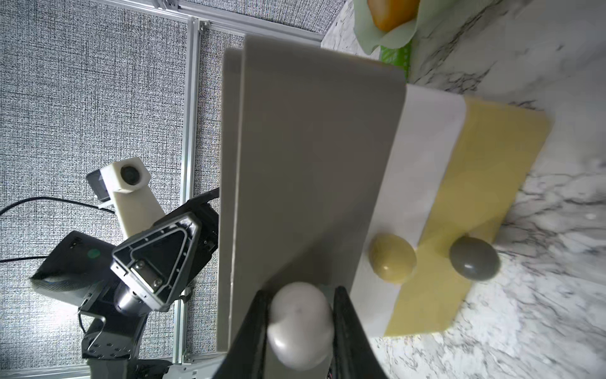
Which of the yellow bottom drawer at (491, 164) and the grey top drawer at (311, 147) is at the greater distance from the camera?
The yellow bottom drawer
Is the spot at (417, 47) nearer the camera than the spot at (464, 140), or is it the reverse?
The spot at (464, 140)
Find the distance between the spot at (300, 143) and the camera. Answer in centimeters.
About 7.8 centimetres
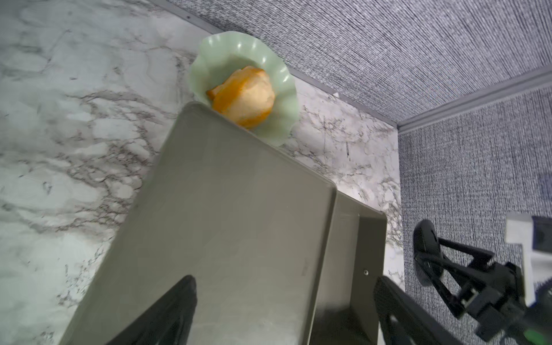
Which of the spot at (507, 212) and the cabinet at (223, 209) is at the greater distance from the camera?
The spot at (507, 212)
Is the spot at (214, 121) nearer the camera than the spot at (116, 180), or is it the reverse?
The spot at (214, 121)
Find the distance between the spot at (403, 110) and the camera. Answer in centimeters.
About 70.3 centimetres
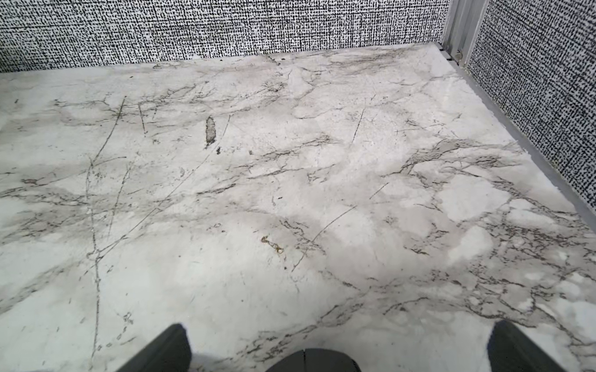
Is the marble bench at (288, 195) nearer the camera than the spot at (306, 297), or is it the reverse?
The spot at (306, 297)
Find the distance between the spot at (81, 210) and the camera. Answer in centimeters.
About 24.8 centimetres
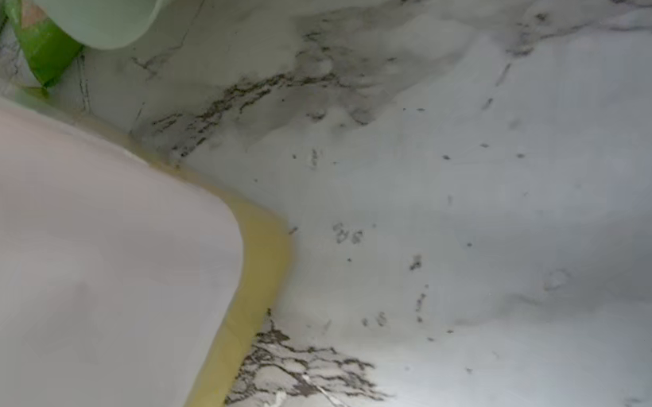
Is the spot at (646, 168) nearer the camera than the spot at (275, 157), or is it the reverse?
The spot at (646, 168)
Find the distance between the spot at (636, 66) and the camera. Answer in centimeters.
About 16.2 centimetres
